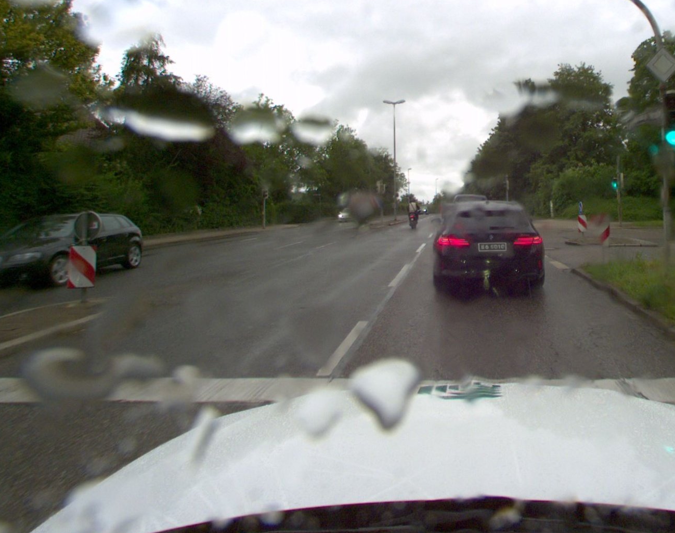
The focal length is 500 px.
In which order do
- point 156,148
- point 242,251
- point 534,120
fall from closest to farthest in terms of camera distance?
point 242,251 → point 156,148 → point 534,120

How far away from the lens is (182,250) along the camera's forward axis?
27.6 ft

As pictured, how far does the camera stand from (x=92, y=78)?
61.2 feet

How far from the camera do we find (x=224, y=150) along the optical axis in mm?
32405

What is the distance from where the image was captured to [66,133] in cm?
2067

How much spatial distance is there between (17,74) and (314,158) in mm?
44991

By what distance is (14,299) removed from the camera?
317 inches

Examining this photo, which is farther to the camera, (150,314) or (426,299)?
(150,314)

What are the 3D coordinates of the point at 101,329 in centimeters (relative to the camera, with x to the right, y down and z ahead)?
(-318, 81, 829)

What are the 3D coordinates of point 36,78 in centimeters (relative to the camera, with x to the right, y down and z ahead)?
(-918, -596, 1776)

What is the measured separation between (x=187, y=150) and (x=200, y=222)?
406 centimetres

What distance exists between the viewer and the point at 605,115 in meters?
41.0

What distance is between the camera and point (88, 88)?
18.7 metres

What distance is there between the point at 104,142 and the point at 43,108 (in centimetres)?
804

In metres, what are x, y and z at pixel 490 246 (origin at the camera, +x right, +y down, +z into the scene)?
(2.31, -0.27, 7.31)

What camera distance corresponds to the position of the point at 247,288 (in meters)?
9.82

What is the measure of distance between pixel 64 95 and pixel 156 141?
7765 mm

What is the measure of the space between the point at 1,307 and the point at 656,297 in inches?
337

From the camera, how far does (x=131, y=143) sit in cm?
2689

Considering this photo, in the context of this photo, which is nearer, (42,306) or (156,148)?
(42,306)

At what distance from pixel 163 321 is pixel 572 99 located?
43.5m

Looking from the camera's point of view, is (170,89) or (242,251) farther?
(170,89)

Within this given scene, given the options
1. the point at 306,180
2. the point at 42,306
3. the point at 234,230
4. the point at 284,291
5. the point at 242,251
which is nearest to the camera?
the point at 42,306
